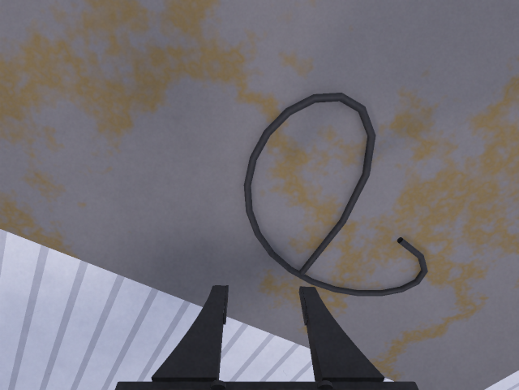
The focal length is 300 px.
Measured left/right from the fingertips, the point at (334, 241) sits 50 mm to the right.
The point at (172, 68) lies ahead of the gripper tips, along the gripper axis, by 58 mm.
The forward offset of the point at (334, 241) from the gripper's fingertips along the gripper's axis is 57 mm.
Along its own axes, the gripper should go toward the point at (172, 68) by 44 mm to the left and 90 mm up.
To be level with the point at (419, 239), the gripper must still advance 57 mm.
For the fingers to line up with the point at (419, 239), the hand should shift 108 mm to the right.
